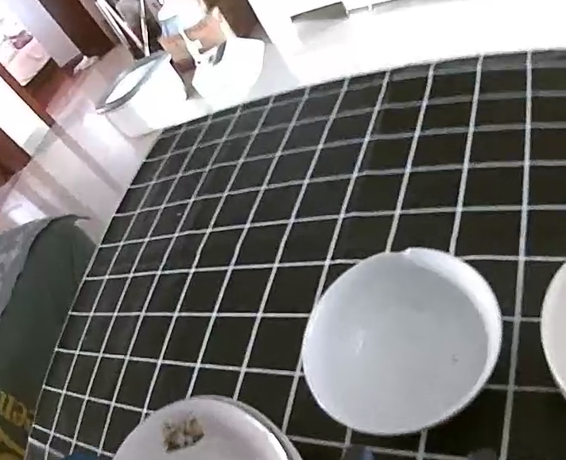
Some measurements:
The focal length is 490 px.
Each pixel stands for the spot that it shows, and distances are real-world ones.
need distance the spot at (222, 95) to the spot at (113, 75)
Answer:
Approx. 153.5cm
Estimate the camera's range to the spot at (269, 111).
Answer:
Approx. 59.0cm
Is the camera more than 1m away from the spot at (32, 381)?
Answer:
Nope
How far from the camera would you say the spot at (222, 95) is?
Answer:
Approx. 173.5cm
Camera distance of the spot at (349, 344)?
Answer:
Approx. 29.5cm
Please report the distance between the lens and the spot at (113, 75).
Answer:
Approx. 288.2cm
